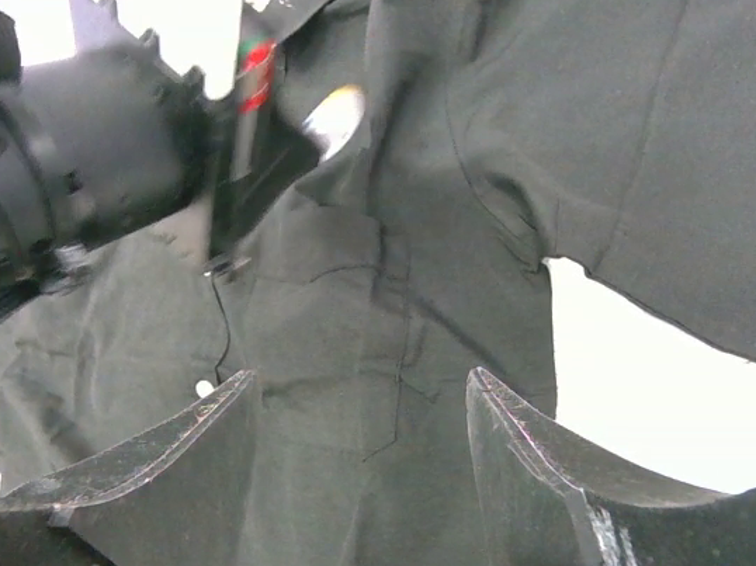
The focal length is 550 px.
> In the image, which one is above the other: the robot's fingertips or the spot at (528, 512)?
The robot's fingertips.
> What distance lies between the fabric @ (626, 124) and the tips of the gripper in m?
Approximately 0.195 metres.
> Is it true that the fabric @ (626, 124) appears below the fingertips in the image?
No.
